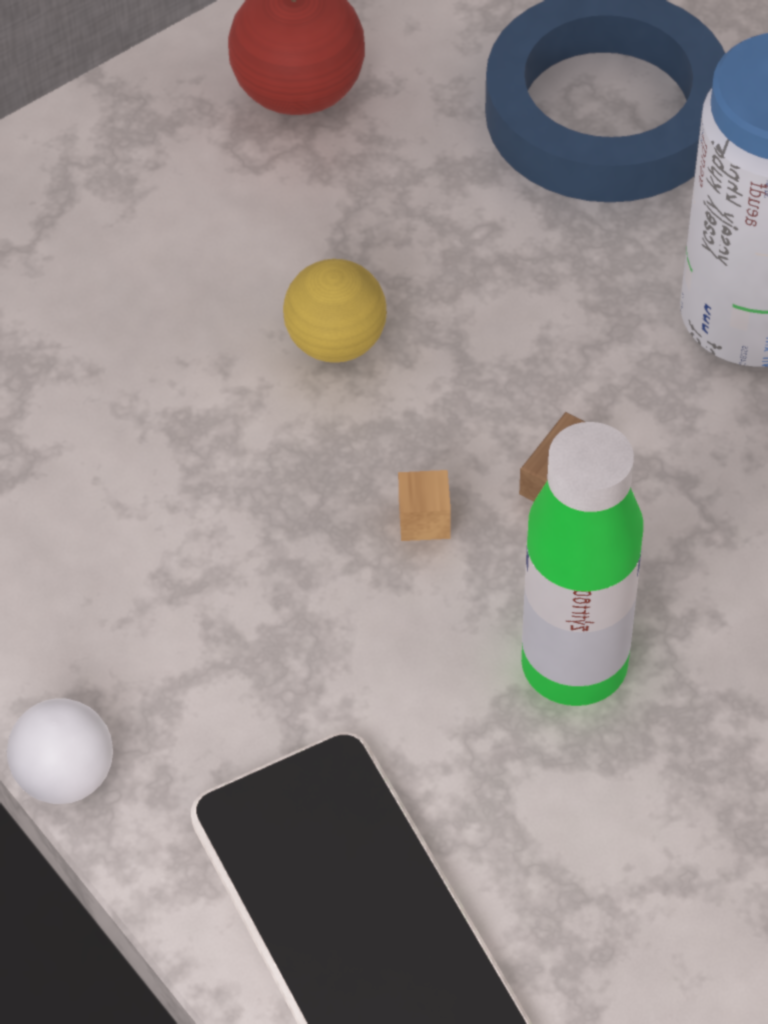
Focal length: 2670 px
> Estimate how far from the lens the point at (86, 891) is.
1.006 metres
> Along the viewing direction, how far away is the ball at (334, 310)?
1.108 metres
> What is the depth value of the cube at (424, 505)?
1.073 metres
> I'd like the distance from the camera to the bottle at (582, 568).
0.964 metres
